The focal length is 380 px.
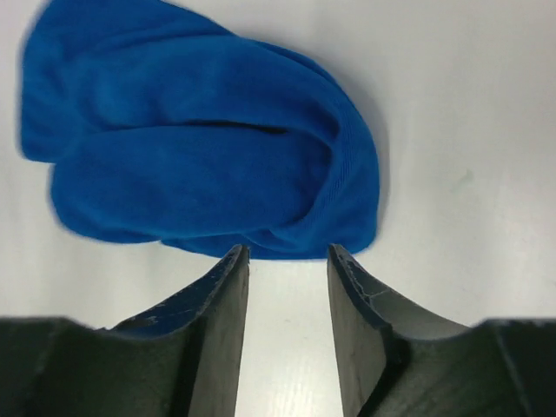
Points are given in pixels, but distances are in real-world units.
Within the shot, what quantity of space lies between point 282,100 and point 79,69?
0.617 ft

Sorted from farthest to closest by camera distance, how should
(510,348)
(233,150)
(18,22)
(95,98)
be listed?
1. (18,22)
2. (95,98)
3. (233,150)
4. (510,348)

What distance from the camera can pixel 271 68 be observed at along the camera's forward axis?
0.237 metres

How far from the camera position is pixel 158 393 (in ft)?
0.188

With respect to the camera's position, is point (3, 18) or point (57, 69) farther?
point (3, 18)

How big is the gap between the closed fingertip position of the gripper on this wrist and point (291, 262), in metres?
0.146

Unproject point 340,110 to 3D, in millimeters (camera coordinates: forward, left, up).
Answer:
(225, -38, 59)

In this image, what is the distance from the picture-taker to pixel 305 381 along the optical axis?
31.4cm

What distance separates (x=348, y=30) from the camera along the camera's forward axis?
0.772 feet

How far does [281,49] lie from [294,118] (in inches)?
2.04

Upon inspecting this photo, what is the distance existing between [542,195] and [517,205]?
14 mm

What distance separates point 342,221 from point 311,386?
158 millimetres

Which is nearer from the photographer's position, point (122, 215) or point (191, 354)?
point (191, 354)

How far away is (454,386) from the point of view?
41 millimetres

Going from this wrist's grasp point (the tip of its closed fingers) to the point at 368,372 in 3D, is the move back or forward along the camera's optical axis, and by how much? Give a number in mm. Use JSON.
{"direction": "back", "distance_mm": 80}

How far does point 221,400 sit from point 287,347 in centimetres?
23.5

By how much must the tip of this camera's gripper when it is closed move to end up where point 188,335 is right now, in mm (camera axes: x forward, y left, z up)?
(-84, 19, -5)

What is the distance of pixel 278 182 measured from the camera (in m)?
0.246

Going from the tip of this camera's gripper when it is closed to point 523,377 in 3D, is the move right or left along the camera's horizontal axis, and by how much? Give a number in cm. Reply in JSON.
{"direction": "right", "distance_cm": 1.7}

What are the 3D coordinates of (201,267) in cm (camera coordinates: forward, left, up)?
(33.4, 6.7, -5.2)

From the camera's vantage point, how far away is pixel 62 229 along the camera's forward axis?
40.3cm

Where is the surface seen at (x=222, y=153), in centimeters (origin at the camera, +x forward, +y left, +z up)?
(25.2, 3.6, 3.7)

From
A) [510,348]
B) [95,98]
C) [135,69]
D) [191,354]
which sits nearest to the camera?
[510,348]

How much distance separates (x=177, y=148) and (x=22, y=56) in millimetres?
206

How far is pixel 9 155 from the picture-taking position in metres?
0.412

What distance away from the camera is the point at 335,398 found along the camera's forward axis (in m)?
0.305
